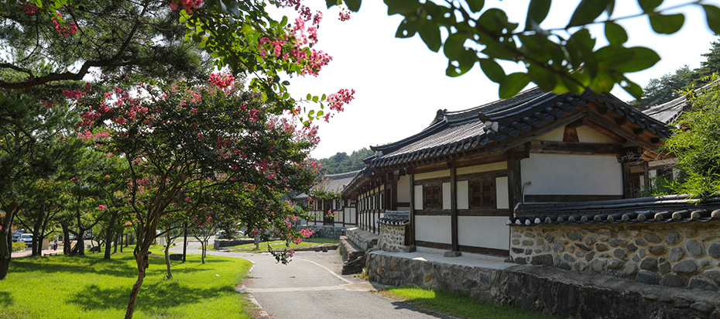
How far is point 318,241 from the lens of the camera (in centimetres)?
3359

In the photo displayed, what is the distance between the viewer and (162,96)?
626 cm

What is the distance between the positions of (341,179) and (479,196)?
1466 inches

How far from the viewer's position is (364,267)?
1539cm

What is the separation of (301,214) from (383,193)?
1174 cm

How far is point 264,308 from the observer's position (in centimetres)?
952

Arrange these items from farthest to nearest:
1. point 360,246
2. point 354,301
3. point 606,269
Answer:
point 360,246
point 354,301
point 606,269

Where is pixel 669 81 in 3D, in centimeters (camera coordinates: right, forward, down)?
(2320, 3167, -584)

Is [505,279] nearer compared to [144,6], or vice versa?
[144,6]

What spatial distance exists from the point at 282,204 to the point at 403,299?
4047mm

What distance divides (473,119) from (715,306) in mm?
9819

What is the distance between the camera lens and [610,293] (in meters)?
6.13

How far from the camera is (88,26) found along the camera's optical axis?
20.5 ft

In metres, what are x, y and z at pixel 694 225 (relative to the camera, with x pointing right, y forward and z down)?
(4.44, 5.60, 0.88)

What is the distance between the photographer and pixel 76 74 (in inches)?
217

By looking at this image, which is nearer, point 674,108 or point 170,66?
point 170,66

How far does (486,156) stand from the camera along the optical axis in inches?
395

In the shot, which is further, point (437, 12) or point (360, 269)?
point (360, 269)

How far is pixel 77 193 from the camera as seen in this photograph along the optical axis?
15.5 m

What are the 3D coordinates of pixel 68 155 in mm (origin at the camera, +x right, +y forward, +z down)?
(-7043, 10203, -103)

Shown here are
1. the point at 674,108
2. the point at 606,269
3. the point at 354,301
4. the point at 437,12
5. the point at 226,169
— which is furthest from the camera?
the point at 674,108

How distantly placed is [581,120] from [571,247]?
132 inches

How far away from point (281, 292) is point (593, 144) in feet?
29.2
